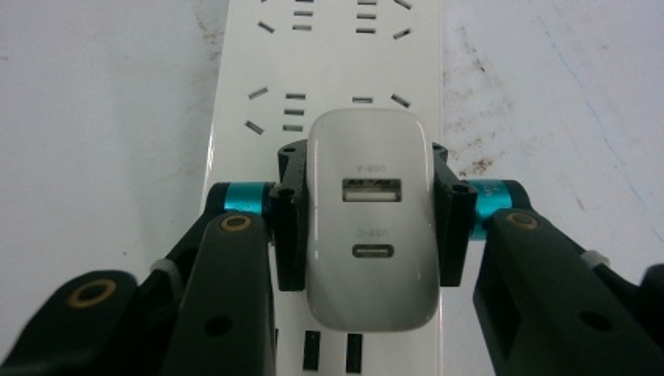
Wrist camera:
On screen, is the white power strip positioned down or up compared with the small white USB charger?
up

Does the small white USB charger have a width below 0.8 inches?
No

